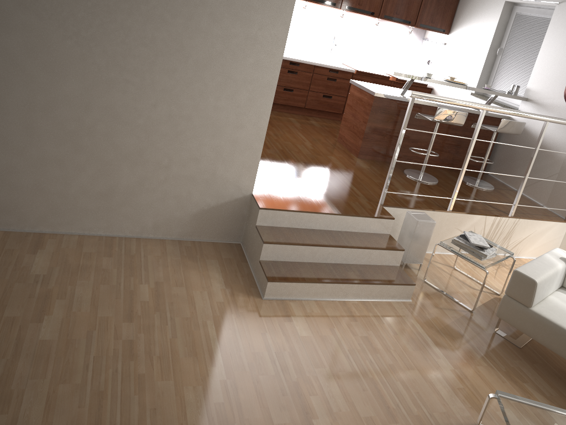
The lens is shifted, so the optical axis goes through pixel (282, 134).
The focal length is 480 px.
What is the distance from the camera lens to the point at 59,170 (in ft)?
11.2

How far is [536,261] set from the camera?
357 cm

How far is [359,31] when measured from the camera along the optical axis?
25.0 feet

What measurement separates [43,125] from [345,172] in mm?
2860

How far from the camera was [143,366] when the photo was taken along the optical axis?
100 inches

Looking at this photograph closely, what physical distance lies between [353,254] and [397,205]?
84cm

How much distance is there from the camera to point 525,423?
2.42m

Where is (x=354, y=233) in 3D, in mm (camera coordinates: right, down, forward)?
(589, 812, 3981)

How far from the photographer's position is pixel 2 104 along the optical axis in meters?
3.18

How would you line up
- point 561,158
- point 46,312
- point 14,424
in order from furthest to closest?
point 561,158 → point 46,312 → point 14,424

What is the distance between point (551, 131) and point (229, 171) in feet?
12.6

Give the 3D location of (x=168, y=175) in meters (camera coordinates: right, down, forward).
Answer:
(-0.87, 0.31, 3.66)

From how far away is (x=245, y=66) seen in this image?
3.56 meters

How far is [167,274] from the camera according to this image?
3.38 m

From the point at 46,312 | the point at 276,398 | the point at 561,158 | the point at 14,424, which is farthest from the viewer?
the point at 561,158

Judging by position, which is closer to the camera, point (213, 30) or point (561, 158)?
point (213, 30)

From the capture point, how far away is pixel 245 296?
3.33 metres

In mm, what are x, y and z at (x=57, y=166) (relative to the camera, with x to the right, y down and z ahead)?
(-1588, 224, 3412)

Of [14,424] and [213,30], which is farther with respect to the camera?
[213,30]

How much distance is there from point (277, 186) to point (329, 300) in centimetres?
109

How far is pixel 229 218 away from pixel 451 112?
8.54ft

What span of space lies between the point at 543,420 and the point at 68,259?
9.74 feet

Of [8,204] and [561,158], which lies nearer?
[8,204]
